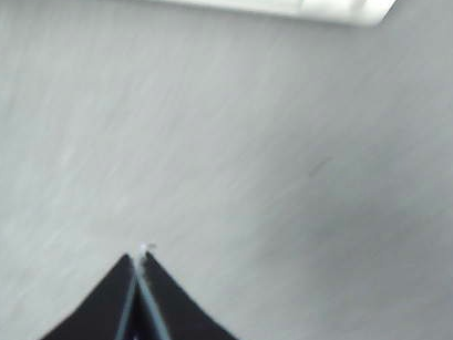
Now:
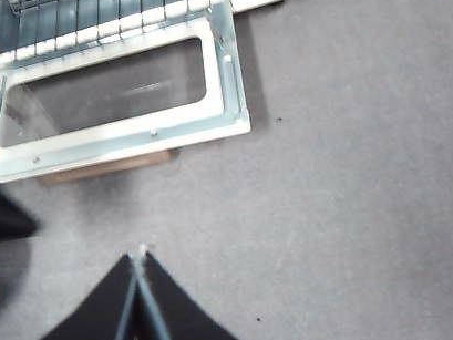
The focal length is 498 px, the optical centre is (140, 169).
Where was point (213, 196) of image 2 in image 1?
[207, 240]
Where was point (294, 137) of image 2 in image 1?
[321, 199]
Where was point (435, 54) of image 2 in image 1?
out of view
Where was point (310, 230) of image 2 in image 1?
[314, 327]
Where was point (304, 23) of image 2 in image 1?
[366, 56]
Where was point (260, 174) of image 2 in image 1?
[272, 232]
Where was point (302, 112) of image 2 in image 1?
[339, 170]
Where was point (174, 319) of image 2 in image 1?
on the gripper
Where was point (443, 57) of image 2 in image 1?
out of view
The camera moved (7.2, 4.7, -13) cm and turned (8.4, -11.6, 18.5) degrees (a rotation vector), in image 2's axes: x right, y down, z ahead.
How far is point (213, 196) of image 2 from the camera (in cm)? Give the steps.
Same point in image 1: (207, 240)
Lens distortion: small
With the camera's turn undone = (207, 240) rotated by (-8.4, 11.6, -18.5) degrees = (350, 277)
Parallax in x = 350 - 213 = 137 px
Pixels from centre = 350 - 140 = 210 px
Depth = (focal length * move right - pixels from centre * move ahead) / parallax = (498 * 7.2 - 210 * (-13)) / 137 = (3585.6 - (-2730)) / 137 = 6315.6 / 137 = 46.1 cm
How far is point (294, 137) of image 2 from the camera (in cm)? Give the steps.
Same point in image 1: (321, 199)
Lens distortion: small
With the camera's turn undone = (321, 199) rotated by (-8.4, 11.6, -18.5) degrees = (460, 195)
Parallax in x = 460 - 294 = 166 px
Pixels from centre = 460 - 140 = 320 px
Depth = (focal length * move right - pixels from centre * move ahead) / parallax = (498 * 7.2 - 320 * (-13)) / 166 = (3585.6 - (-4160)) / 166 = 7745.6 / 166 = 46.7 cm
